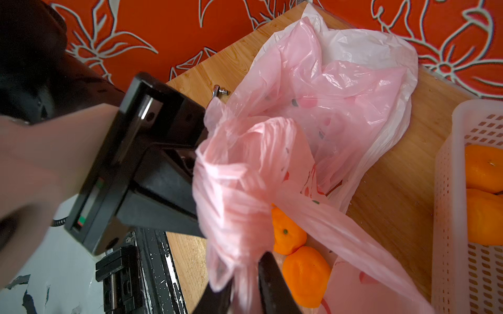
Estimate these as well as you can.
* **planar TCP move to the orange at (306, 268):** Right by 9.2 cm, down by 18.3 cm
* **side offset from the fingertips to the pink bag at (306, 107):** Right by 14.5 cm
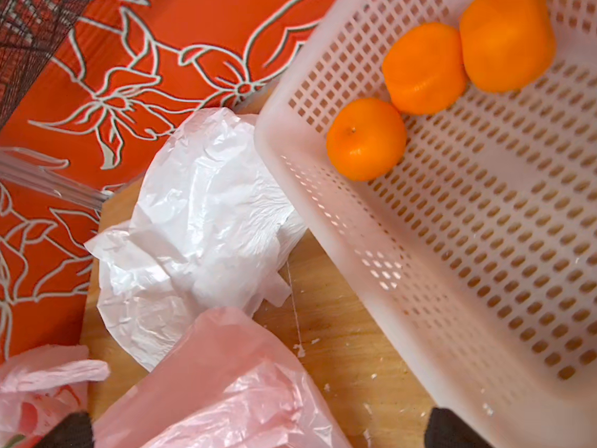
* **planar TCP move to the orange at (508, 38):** Right by 17.7 cm, up by 8.9 cm
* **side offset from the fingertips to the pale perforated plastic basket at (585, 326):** Right by 21.2 cm
